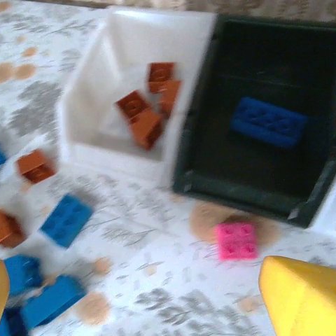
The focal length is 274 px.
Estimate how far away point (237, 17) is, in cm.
26.6
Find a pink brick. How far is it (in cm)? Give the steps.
Location: (237, 240)
Endpoints: (235, 221), (236, 260)
Size in the image = √((236 − 235)² + (260 − 221)²) = 39 px
Actual size ≈ 3.3 cm
Distance = focal length × actual size / size in the image = 274 × 3.3 / 39 = 23.2 cm
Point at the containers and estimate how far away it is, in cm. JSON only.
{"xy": [115, 160], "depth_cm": 26.9}
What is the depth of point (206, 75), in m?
0.244
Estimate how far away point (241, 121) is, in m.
0.282
